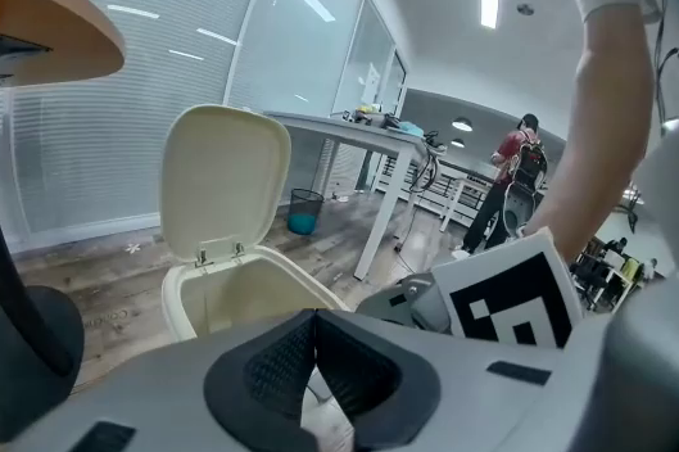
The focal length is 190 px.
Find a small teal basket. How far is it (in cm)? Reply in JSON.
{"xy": [304, 212], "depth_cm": 125.7}
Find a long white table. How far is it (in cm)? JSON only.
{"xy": [347, 130], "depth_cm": 89.3}
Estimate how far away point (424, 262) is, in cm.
132.1
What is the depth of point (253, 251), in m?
0.349
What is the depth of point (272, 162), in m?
0.302
